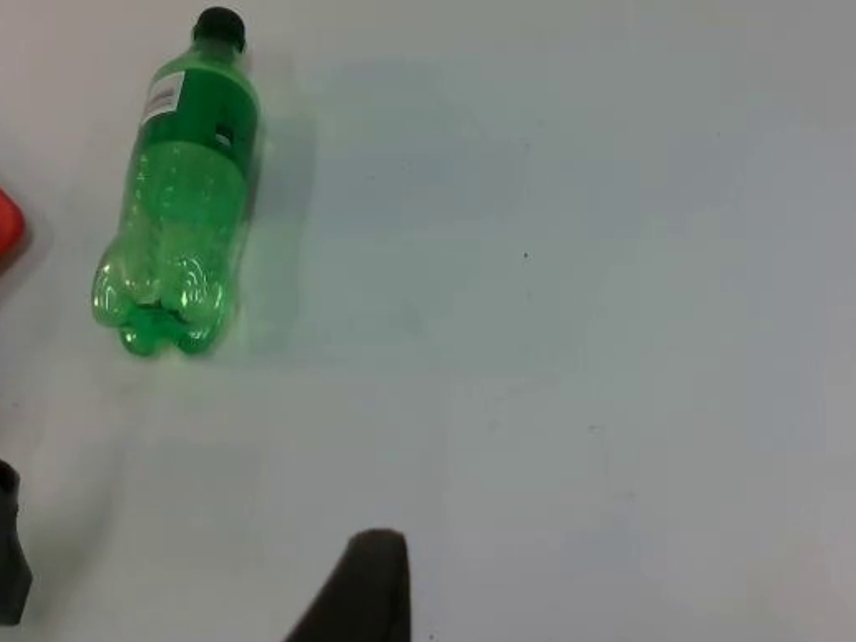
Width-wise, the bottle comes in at 59 millimetres.
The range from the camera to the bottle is 471 millimetres.
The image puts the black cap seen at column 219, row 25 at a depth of 598 millimetres.
